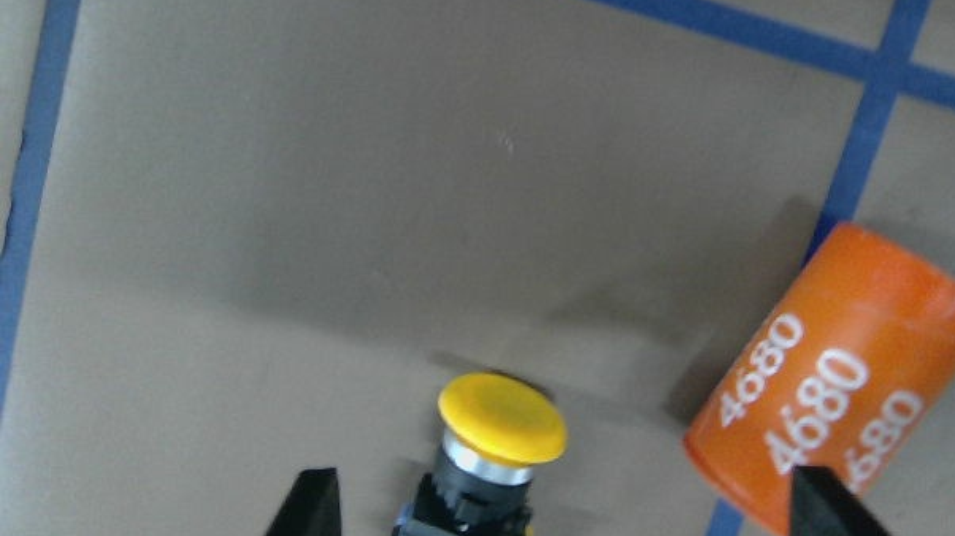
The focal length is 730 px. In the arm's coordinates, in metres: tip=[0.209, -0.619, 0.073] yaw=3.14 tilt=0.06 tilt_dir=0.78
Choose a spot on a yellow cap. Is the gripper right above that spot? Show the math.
Yellow cap: pixel (498, 416)
Going straight down, the gripper lands at: (561, 364)
Gap right in the picture ~ -0.018 m
Gap up in the picture ~ -0.005 m
Picture right, in the arm's axes = (cos(yaw), sin(yaw)) = (cos(3.14), sin(3.14)) = (-1.000, 0.002)
Picture up, in the arm's axes = (-sin(yaw), cos(yaw)) = (-0.002, -1.000)
Move = gap right * picture right + gap up * picture up = -0.018 * (-1.000, 0.002) + (-0.005) * (-0.002, -1.000) = (0.018, 0.005) m
Target = tip + move = (0.209, -0.619) + (0.018, 0.005) = (0.227, -0.614) m
Distance to move = sqrt(0.018**2 + 0.005**2) = 0.019 m
Lined up (within 0.02 m)? 0.019 < 0.02, so yes
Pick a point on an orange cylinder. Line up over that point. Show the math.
Orange cylinder: pixel (873, 330)
Going straight down, the gripper lands at: (561, 364)
Gap right in the picture ~ 0.077 m
Gap up in the picture ~ 0.024 m
Picture right, in the arm's axes = (cos(yaw), sin(yaw)) = (cos(3.14), sin(3.14)) = (-1.000, 0.002)
Picture up, in the arm's axes = (-sin(yaw), cos(yaw)) = (-0.002, -1.000)
Move = gap right * picture right + gap up * picture up = 0.077 * (-1.000, 0.002) + 0.024 * (-0.002, -1.000) = (-0.077, -0.024) m
Target = tip + move = (0.209, -0.619) + (-0.077, -0.024) = (0.132, -0.643) m
Distance to move = sqrt((-0.077)**2 + (-0.024)**2) = 0.081 m
Lined up already (within 0.02 m)? 0.081 >= 0.02, so no
